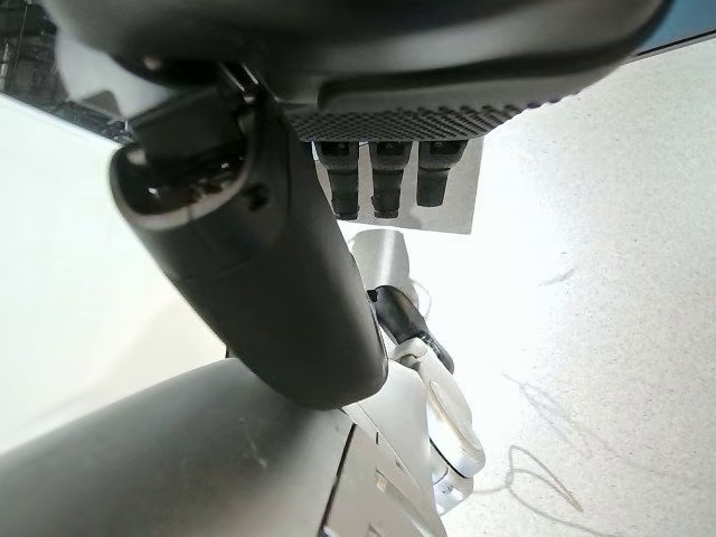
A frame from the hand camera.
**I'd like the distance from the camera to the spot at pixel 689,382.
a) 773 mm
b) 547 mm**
b) 547 mm

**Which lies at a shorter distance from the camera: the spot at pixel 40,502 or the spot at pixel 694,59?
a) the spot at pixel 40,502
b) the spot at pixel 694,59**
a) the spot at pixel 40,502

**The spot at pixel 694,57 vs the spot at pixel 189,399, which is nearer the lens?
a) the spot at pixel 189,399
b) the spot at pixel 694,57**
a) the spot at pixel 189,399

